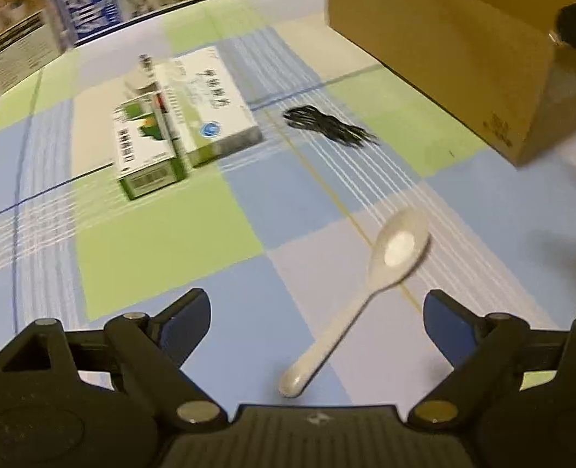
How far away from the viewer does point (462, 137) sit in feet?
1.161

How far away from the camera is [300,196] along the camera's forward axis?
33.1cm

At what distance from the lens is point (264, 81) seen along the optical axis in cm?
43.8

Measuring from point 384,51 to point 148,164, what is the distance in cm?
28.9

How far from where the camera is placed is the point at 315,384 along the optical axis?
23.3 centimetres

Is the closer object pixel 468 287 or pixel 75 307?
pixel 468 287

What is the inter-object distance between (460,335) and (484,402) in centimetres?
4.5

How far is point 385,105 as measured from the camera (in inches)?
15.53

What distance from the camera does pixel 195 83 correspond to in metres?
0.374

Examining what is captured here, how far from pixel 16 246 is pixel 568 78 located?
0.512 meters

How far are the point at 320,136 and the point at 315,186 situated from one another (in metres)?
0.065

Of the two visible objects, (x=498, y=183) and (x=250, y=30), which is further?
(x=250, y=30)

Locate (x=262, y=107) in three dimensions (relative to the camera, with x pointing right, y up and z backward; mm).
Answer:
(-28, 131, -410)

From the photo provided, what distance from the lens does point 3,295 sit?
0.295m

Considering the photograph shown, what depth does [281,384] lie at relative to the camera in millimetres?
231

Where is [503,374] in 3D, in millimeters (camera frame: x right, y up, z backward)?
(43, -30, -72)

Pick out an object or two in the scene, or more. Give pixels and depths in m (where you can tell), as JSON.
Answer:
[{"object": "white box", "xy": [210, 112], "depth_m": 0.363}, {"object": "open cardboard box", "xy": [462, 30], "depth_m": 0.295}, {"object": "green box", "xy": [147, 149], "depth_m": 0.343}, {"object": "checked tablecloth", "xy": [151, 242], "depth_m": 0.318}, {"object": "white spoon", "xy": [369, 279], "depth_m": 0.270}, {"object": "black cable", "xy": [325, 125]}]

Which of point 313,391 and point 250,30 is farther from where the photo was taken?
point 250,30
